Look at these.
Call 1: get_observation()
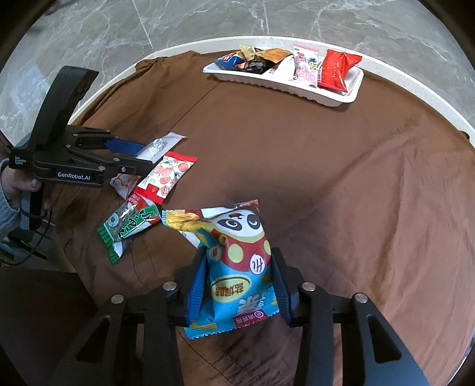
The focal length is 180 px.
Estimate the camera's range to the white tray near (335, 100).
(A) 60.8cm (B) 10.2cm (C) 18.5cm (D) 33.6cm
(C)
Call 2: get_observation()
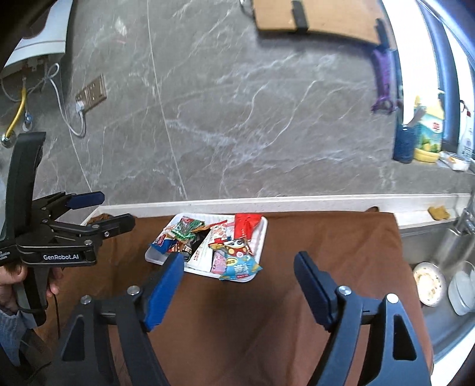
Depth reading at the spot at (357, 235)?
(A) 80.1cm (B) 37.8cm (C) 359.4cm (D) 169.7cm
(B)
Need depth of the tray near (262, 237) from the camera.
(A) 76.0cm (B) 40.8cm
(B)
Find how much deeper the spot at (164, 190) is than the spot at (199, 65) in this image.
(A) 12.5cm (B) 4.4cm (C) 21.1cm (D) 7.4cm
(C)
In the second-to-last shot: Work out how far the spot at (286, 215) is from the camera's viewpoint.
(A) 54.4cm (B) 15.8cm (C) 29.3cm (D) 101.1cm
(B)
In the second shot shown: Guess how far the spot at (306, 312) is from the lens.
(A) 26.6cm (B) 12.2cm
(A)
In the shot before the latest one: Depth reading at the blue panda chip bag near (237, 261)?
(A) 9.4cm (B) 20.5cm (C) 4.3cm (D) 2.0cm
(A)
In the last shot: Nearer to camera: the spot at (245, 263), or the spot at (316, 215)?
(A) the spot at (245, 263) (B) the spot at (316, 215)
(A)
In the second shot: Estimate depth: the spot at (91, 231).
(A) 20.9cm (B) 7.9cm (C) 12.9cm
(C)
